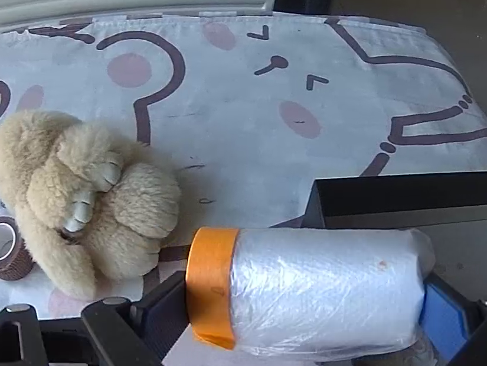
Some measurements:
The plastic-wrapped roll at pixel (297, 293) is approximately 4.3 centimeters in width.
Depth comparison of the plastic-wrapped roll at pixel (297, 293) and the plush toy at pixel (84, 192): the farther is the plush toy.
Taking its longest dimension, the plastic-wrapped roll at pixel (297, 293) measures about 7.2 centimeters.
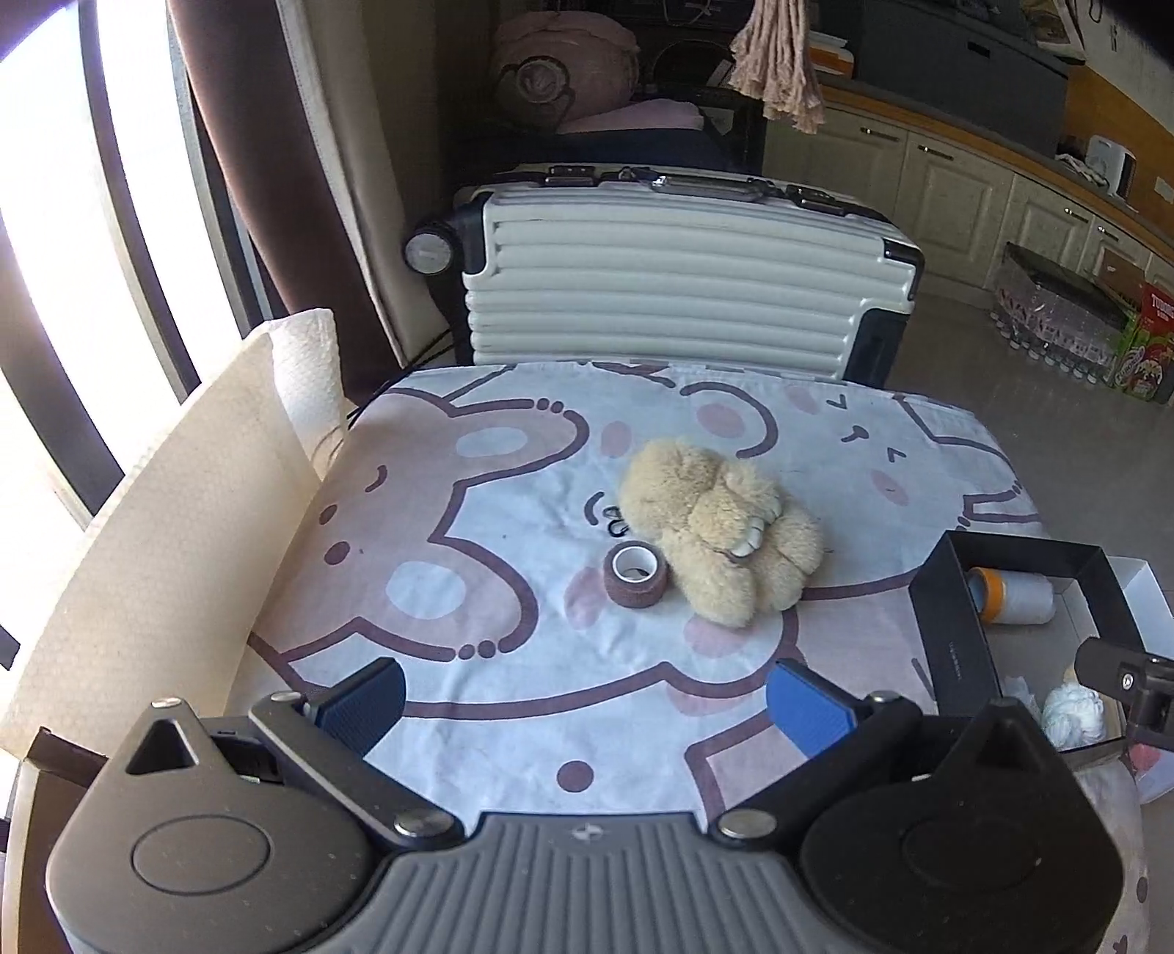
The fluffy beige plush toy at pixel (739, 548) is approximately 9.0 centimeters in width.
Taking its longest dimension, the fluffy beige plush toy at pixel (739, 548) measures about 14.8 centimeters.
